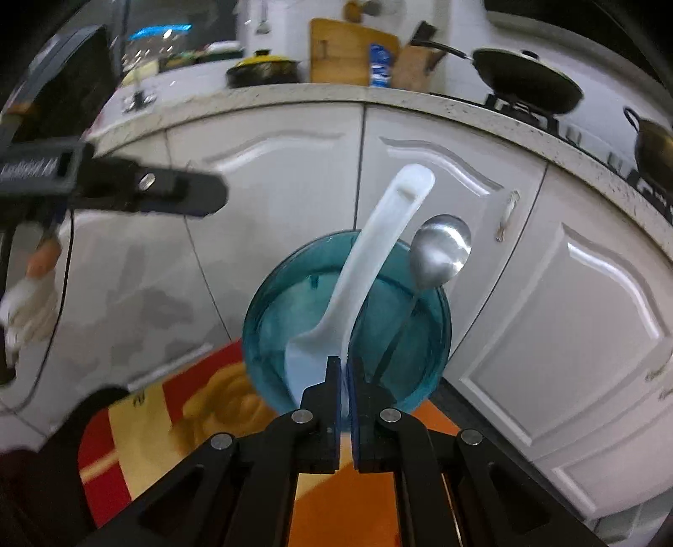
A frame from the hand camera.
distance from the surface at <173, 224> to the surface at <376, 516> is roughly 56.4 cm
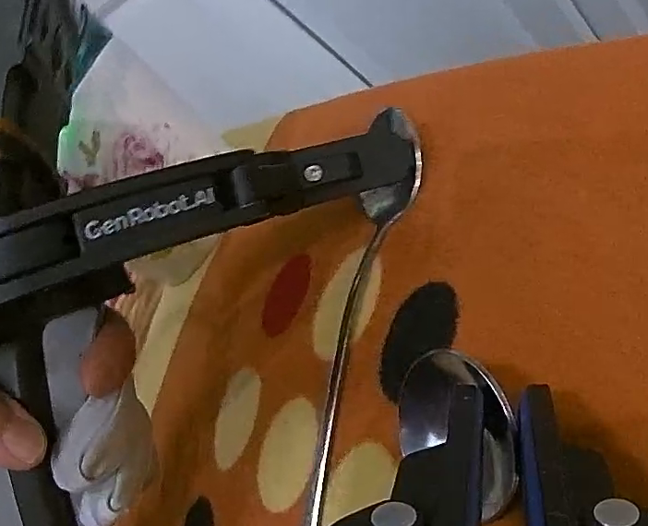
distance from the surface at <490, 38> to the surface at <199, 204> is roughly 67.4 cm
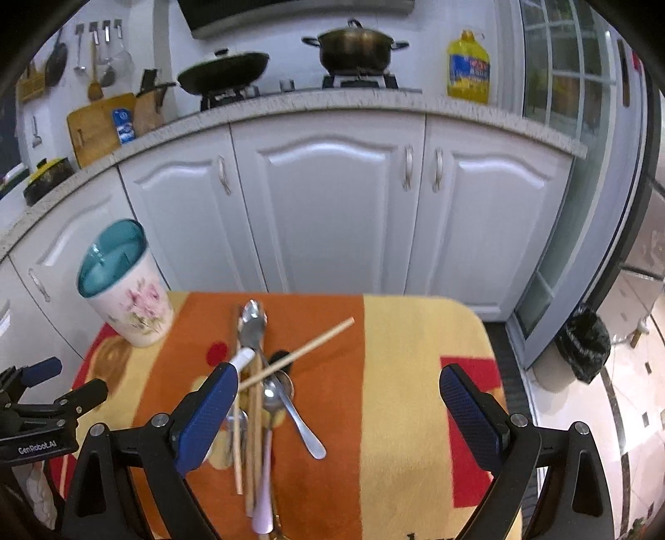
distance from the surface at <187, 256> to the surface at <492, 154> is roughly 94.3 cm
